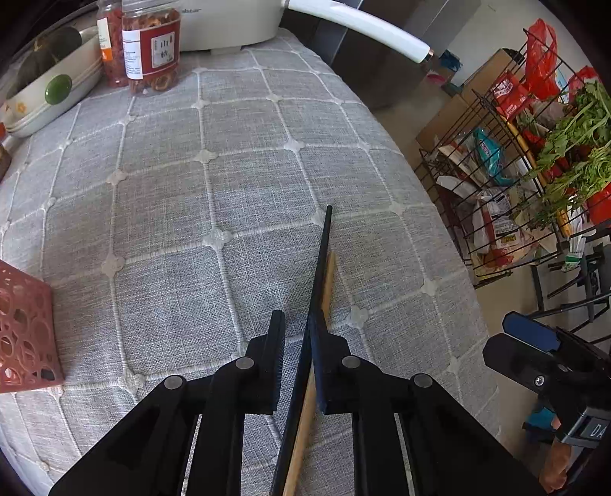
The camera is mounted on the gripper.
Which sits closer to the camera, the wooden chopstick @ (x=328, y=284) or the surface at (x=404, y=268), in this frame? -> The wooden chopstick @ (x=328, y=284).
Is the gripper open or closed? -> Slightly open
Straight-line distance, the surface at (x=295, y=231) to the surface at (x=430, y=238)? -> 12.4 centimeters.
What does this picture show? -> A black two-fingered gripper reaches over a grey checked tablecloth where a black stick and a wooden stick lie side by side, with jars, a pink holder and a wire rack of goods around the edges.
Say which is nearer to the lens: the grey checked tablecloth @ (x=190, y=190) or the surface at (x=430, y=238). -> The grey checked tablecloth @ (x=190, y=190).
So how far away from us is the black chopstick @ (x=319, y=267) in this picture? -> 14.8 centimeters.
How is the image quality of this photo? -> The tabletop is evenly lit and fairly clear, with a wide-angle look and dark corners.
